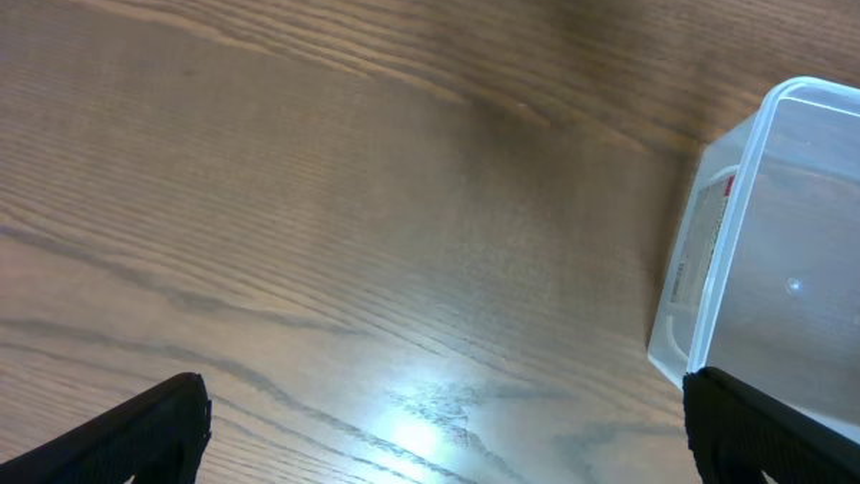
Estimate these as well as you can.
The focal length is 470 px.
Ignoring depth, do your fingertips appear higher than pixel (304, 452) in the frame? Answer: Yes.
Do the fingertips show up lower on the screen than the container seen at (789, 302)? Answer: Yes.
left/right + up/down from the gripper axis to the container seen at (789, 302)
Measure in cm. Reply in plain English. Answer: Go 22.8 cm right and 11.6 cm down.
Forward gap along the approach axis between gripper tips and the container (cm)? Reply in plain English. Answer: The container is 19.6 cm ahead.
